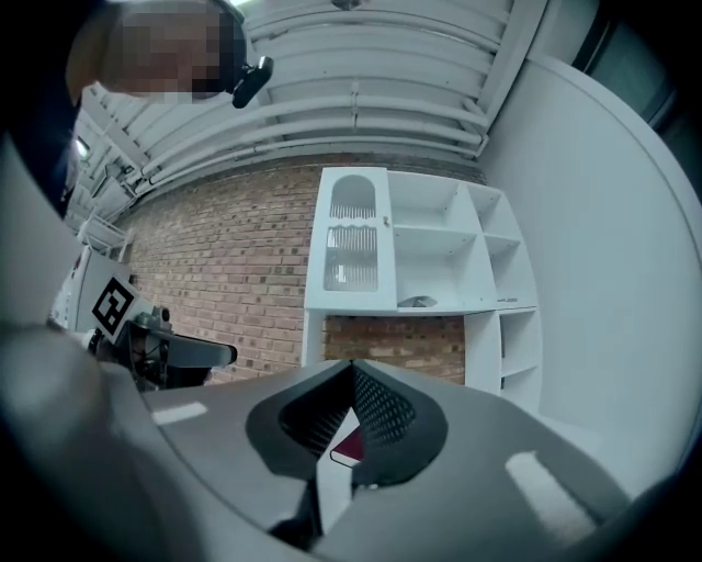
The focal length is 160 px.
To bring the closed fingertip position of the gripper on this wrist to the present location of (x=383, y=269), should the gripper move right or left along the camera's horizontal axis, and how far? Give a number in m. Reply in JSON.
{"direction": "right", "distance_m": 0.107}

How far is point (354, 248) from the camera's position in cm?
58.5

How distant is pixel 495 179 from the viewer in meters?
0.972

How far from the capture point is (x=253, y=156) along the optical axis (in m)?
1.182

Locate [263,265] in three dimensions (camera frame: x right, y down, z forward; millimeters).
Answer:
(-536, -83, 913)

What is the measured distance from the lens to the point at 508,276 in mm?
665

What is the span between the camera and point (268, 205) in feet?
3.402

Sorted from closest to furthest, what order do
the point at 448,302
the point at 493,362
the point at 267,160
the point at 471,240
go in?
the point at 493,362
the point at 471,240
the point at 448,302
the point at 267,160

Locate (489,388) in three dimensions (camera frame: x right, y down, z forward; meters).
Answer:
(0.537, 0.431, 0.471)

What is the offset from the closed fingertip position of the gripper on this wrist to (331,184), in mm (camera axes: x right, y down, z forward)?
(-88, -462, 553)

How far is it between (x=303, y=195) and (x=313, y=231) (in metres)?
0.630

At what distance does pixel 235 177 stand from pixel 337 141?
953 mm

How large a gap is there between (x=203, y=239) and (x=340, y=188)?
1.133 m

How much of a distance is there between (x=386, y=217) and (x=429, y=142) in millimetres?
1012

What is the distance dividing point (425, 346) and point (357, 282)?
1.735 ft

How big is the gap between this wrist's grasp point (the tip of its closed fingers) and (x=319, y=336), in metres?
0.613

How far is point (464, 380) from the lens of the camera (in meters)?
0.704

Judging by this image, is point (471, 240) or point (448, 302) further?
point (448, 302)

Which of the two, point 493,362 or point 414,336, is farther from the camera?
point 414,336

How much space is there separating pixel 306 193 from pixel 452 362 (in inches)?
53.91

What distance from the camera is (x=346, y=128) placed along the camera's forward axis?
1.023m

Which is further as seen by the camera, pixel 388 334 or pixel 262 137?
pixel 262 137

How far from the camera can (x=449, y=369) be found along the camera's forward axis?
72.8cm

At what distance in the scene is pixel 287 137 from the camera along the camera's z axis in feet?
3.645

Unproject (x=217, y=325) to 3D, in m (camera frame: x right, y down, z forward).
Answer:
(-0.822, 0.281, 0.815)

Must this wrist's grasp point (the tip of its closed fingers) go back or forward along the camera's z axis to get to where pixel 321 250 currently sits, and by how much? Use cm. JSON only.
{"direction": "forward", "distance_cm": 46.6}

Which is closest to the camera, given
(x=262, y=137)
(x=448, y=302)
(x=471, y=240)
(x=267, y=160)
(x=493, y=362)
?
(x=493, y=362)
